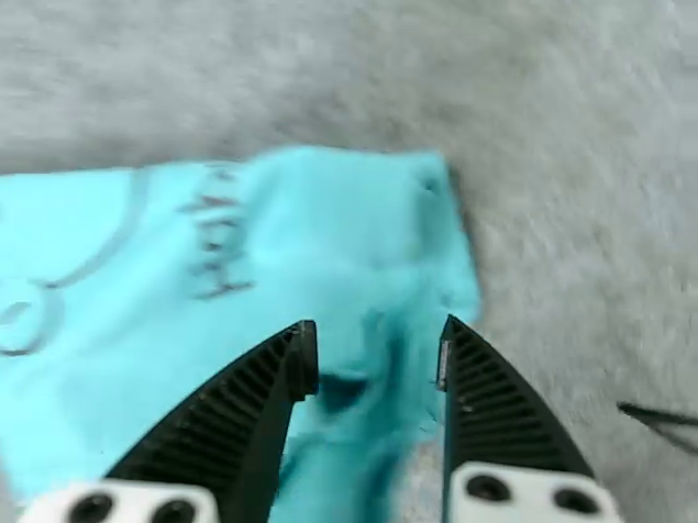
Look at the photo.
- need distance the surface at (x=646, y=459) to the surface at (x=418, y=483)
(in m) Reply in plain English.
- The segment joining the surface at (x=646, y=459) and the surface at (x=418, y=483) has a length of 0.110m.
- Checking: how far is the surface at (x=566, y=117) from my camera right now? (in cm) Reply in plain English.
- The surface at (x=566, y=117) has a depth from the camera of 20.3cm.
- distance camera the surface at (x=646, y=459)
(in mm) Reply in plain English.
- Looking through the camera, the surface at (x=646, y=459) is about 233mm away.
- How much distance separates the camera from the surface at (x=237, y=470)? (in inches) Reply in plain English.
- The surface at (x=237, y=470) is at a depth of 3.3in.
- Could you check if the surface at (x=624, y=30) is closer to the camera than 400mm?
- yes
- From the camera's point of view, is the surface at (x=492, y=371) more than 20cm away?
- no
